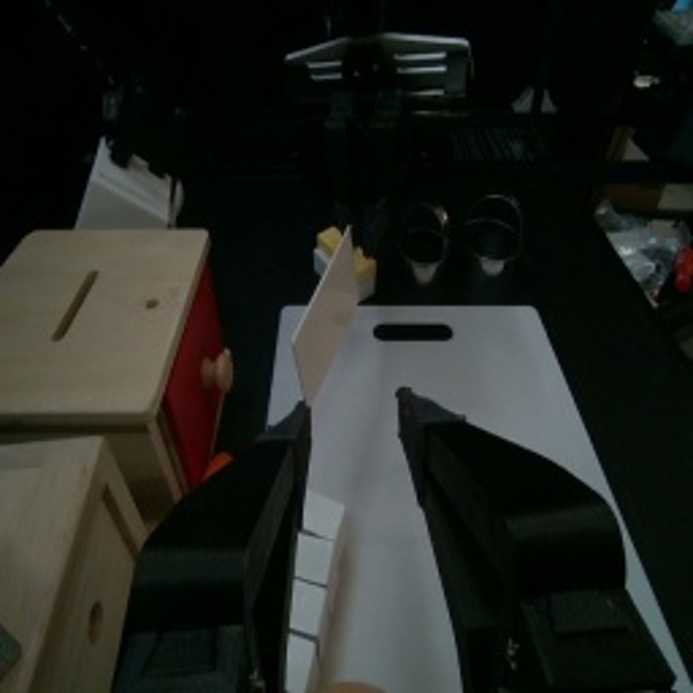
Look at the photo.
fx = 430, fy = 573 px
[INFO] the holder @ (190,393) or the spot at pixel (166,374) in front: the spot at pixel (166,374)
[INFO] depth at the spot at pixel (512,304): 44.6 centimeters
[INFO] the spot at pixel (66,353) camera range: 25.0 centimeters
[INFO] the spot at pixel (567,228) camera distance: 53.1 centimeters
[INFO] the spot at pixel (69,583) observed depth: 16.1 centimeters
[INFO] closest to lens, the spot at pixel (152,339) or the spot at pixel (328,239): the spot at pixel (152,339)
